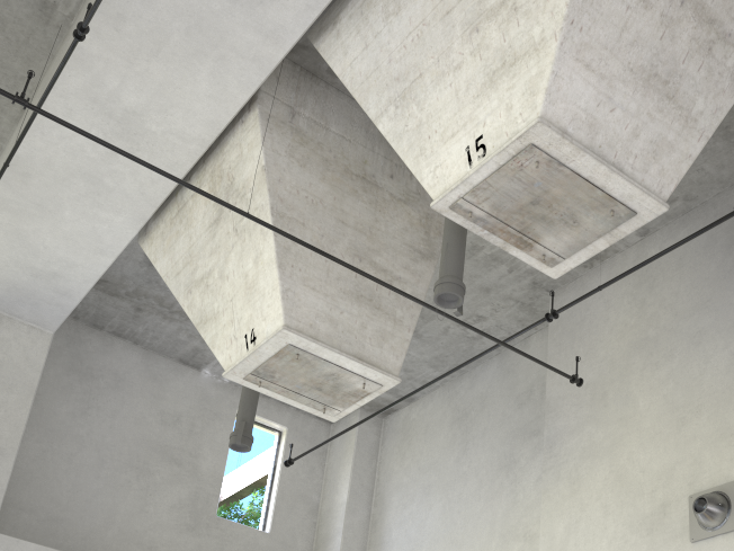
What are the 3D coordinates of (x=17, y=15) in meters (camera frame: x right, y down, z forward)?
(-3.16, -2.30, 9.71)

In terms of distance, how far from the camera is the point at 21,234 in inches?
440

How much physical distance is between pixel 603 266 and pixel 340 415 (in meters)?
3.89

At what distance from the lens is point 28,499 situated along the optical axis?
40.8 feet

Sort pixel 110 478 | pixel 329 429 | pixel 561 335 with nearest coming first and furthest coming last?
pixel 561 335, pixel 110 478, pixel 329 429

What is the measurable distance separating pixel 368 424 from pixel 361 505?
1335 mm

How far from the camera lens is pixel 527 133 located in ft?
20.7

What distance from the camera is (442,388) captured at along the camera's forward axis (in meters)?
14.1

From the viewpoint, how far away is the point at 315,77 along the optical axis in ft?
32.1

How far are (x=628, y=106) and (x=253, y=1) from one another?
3.26 meters

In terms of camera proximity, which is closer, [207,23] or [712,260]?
[207,23]

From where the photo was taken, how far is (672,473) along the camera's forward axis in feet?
29.7

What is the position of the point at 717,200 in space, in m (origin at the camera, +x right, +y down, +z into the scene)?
(3.62, -0.78, 10.28)

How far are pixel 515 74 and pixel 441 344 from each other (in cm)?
715

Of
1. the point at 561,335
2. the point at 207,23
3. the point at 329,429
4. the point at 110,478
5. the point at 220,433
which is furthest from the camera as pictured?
the point at 329,429

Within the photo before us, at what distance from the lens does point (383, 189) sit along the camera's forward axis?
965cm

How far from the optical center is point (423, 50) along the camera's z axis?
7.36m

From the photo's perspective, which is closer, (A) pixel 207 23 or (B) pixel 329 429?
(A) pixel 207 23

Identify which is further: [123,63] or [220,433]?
[220,433]

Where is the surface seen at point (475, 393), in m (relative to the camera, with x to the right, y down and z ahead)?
(1.48, 1.60, 13.36)

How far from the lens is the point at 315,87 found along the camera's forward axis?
972 cm

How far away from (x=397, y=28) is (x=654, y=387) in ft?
14.7

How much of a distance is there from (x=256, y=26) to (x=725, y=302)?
197 inches
